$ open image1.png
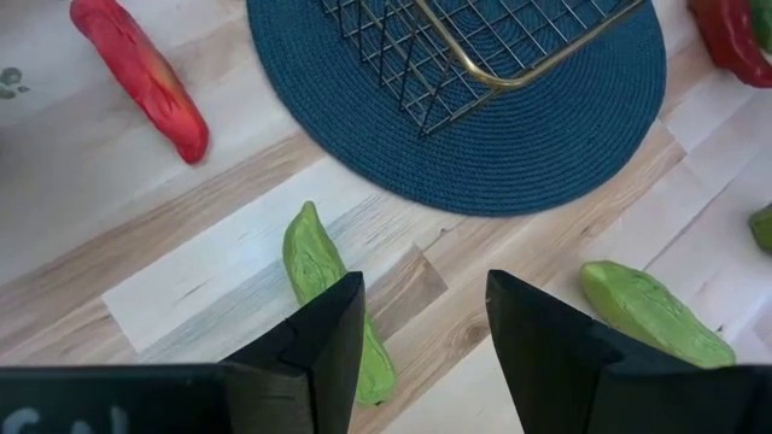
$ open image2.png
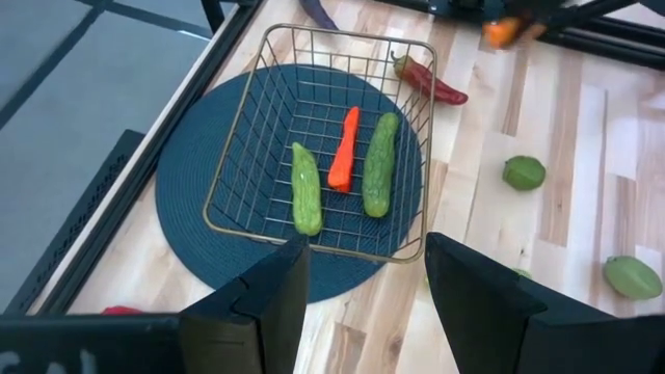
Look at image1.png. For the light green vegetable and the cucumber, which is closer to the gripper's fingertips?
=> the cucumber
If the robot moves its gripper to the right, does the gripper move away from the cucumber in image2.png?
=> no
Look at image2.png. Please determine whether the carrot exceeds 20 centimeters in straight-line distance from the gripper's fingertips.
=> yes
